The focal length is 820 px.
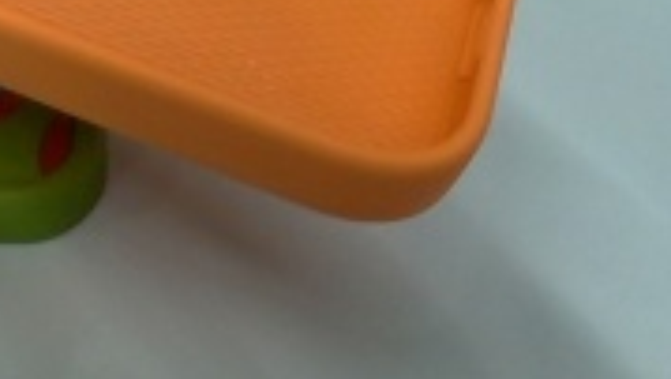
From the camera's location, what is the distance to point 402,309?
0.161 m

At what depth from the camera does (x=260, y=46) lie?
0.104m

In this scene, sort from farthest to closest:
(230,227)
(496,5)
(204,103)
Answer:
(230,227)
(496,5)
(204,103)

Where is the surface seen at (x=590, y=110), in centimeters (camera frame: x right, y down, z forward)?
(5.8, -1.8, 20.0)

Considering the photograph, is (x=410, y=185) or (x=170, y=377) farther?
(x=170, y=377)

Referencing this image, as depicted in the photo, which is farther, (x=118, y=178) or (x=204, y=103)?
(x=118, y=178)

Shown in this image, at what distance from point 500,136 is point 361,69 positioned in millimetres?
89

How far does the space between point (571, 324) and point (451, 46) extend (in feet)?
0.247

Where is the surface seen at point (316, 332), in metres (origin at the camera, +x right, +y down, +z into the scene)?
(-0.004, 0.027, 0.154)

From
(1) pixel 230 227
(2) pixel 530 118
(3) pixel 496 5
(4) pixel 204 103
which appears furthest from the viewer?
(2) pixel 530 118

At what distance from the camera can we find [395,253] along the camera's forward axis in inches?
6.58

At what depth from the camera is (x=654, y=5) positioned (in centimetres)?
22.6

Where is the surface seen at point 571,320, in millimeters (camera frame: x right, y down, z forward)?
(45, 26, 167)

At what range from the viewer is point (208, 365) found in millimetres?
146

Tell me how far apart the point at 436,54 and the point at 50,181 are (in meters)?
0.076

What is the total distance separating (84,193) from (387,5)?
0.071 metres

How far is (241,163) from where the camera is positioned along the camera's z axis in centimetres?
9.1

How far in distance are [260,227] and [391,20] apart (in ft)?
0.207

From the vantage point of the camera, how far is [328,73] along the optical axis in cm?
10.5

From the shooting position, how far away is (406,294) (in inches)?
6.40

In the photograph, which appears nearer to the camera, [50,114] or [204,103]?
[204,103]

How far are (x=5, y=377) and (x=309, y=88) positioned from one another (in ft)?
0.259

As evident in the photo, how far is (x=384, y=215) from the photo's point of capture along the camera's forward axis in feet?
0.311
